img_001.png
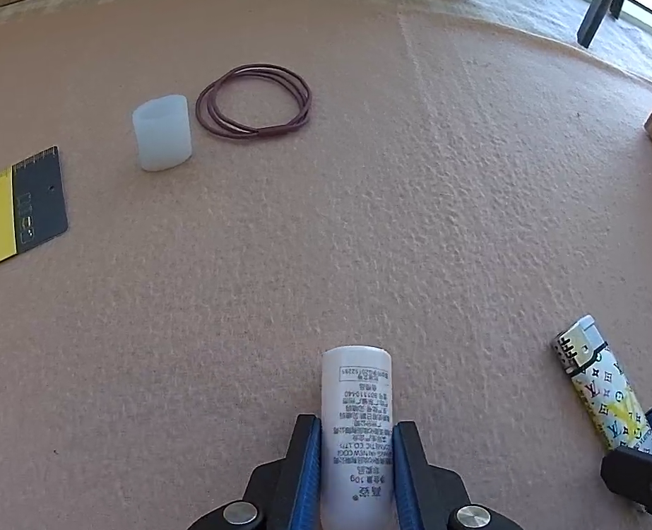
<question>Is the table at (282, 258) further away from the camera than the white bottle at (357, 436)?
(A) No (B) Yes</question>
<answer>B</answer>
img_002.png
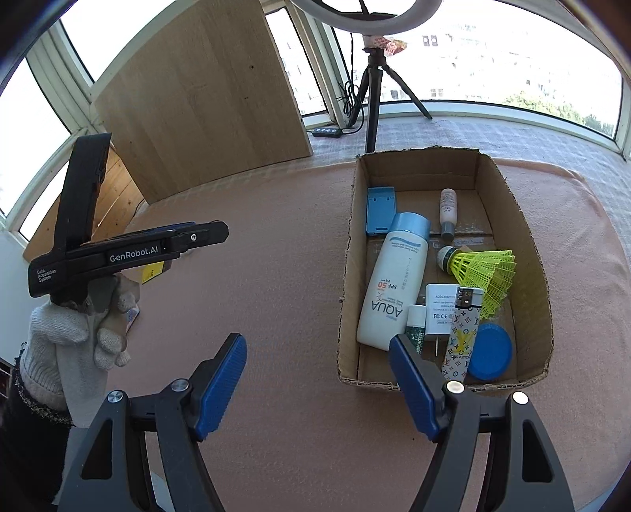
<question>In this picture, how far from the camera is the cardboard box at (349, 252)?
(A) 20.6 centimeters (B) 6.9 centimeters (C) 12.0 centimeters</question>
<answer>A</answer>
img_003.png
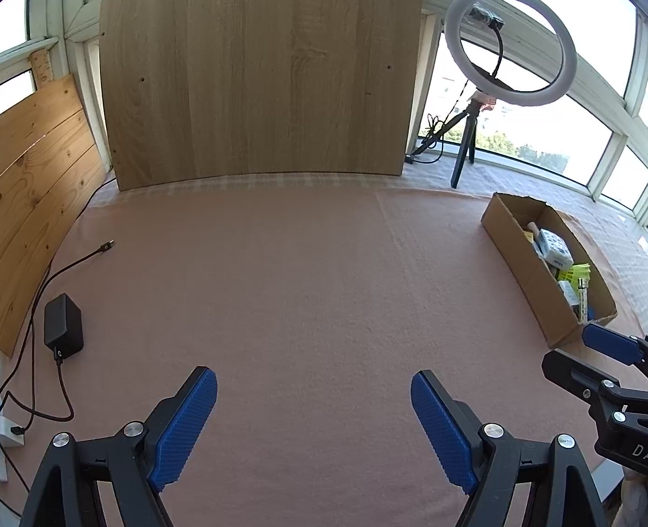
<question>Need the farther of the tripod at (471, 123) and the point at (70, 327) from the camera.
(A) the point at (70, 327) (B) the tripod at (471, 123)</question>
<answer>B</answer>
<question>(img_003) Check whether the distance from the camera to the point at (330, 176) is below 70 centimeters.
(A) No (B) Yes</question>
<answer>B</answer>
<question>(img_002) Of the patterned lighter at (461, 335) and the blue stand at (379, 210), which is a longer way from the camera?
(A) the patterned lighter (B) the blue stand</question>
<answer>B</answer>
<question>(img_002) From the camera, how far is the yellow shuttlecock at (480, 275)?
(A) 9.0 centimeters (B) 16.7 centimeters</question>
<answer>B</answer>
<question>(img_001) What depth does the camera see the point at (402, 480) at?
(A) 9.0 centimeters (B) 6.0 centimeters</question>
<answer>A</answer>
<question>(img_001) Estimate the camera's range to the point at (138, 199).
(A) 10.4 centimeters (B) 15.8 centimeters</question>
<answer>B</answer>
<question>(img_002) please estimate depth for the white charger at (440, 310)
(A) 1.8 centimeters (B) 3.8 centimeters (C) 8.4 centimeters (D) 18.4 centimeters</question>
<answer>D</answer>
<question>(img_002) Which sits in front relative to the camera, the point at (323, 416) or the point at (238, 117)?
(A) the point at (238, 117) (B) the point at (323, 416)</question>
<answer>B</answer>
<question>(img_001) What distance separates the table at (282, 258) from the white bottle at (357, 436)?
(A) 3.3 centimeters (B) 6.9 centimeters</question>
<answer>B</answer>
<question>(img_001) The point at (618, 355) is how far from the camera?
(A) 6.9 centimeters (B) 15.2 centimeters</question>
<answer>B</answer>
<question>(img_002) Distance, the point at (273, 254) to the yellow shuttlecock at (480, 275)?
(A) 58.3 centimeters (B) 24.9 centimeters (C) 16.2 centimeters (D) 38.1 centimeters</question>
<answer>B</answer>
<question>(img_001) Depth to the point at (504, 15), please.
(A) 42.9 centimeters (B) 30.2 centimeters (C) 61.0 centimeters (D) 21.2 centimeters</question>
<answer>B</answer>
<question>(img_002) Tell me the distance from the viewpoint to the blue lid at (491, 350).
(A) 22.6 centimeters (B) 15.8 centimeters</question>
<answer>B</answer>
